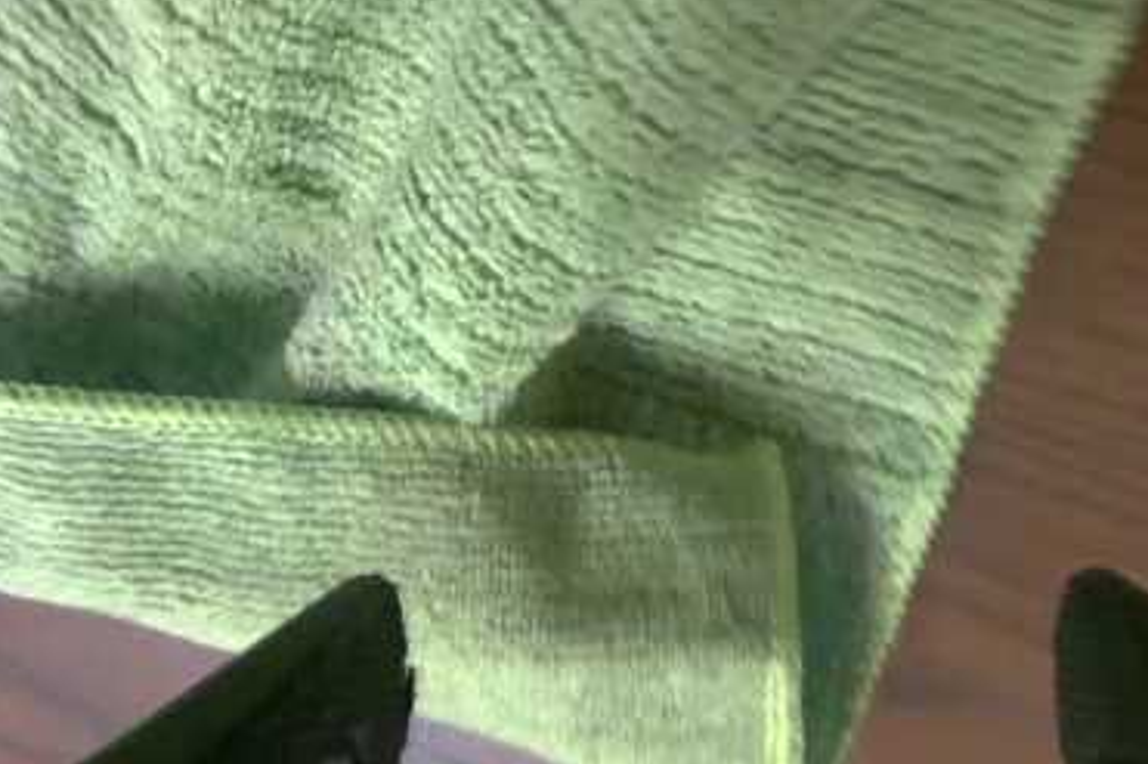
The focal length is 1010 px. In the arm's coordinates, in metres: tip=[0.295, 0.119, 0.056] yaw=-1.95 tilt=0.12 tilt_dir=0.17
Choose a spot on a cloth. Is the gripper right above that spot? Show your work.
Cloth: at (413, 112)
Where the gripper would land: (746, 362)
Gap right in the image ≈ -0.048 m
Gap up in the image ≈ 0.040 m
Image right, in the arm's axes = (cos(yaw), sin(yaw)) = (cos(-1.95), sin(-1.95)) = (-0.370, -0.929)
Image up, in the arm's axes = (-sin(yaw), cos(yaw)) = (0.929, -0.370)
Move = gap right * image right + gap up * image up = -0.048 * (-0.370, -0.929) + 0.040 * (0.929, -0.370) = (0.055, 0.030) m
Target = tip + move = (0.295, 0.119) + (0.055, 0.030) = (0.350, 0.149) m
Distance to move = sqrt(0.055^2 + 0.030^2) = 0.063 m
Lined up (within 0.02 m)? 0.063 >= 0.02, so no
